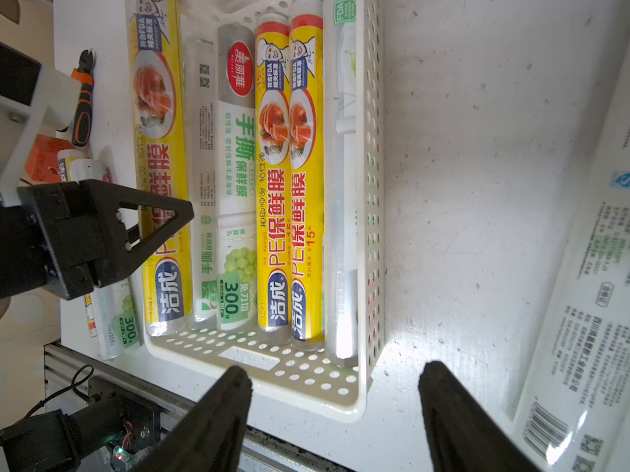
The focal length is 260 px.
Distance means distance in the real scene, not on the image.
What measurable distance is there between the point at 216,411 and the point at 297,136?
21.5 centimetres

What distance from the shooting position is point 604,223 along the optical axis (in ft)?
0.49

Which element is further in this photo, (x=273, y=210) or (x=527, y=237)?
(x=273, y=210)

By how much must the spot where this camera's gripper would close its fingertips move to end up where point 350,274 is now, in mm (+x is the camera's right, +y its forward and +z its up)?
(26, 124, 20)

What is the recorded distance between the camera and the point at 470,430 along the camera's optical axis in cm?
6.7

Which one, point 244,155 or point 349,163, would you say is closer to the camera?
point 349,163

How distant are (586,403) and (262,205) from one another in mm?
275

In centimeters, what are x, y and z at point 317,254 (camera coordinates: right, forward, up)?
(0.3, 24.9, -1.6)

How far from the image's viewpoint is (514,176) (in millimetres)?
202

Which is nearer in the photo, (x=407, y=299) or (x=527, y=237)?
(x=527, y=237)

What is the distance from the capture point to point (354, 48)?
0.21m

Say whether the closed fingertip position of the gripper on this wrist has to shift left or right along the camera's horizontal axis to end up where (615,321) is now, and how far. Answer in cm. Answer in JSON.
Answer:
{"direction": "right", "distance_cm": 16.7}

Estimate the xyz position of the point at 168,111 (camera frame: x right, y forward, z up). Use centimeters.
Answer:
(-14.5, 26.9, 11.6)

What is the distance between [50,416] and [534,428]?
1.967 ft

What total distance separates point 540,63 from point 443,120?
0.240 feet

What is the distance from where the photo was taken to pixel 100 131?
472 mm

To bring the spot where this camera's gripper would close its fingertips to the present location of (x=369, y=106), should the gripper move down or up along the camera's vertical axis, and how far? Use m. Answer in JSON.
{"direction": "up", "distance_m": 0.142}

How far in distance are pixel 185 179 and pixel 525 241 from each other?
12.47 inches

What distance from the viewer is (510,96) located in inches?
7.91

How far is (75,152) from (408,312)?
23.41 inches

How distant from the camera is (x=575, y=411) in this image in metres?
0.15

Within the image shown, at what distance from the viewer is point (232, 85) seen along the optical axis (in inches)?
11.06

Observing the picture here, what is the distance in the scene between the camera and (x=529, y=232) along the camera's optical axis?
0.20 m

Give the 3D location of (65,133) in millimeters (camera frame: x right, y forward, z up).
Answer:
(-478, 527, 183)

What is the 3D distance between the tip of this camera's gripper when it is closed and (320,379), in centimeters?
13.6
